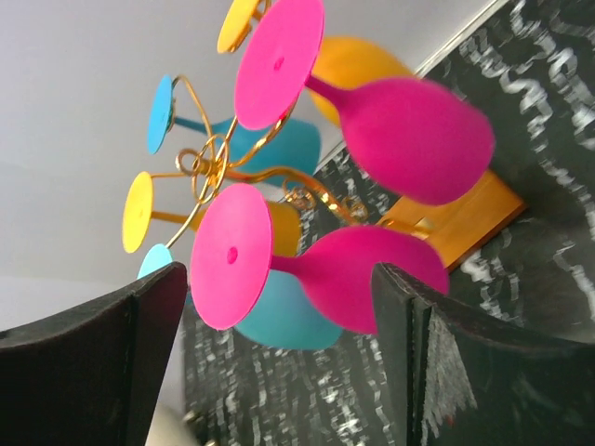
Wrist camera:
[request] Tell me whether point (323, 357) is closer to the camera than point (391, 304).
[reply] no
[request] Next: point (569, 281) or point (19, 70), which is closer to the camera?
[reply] point (569, 281)
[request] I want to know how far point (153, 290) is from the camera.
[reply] about 11.0 cm
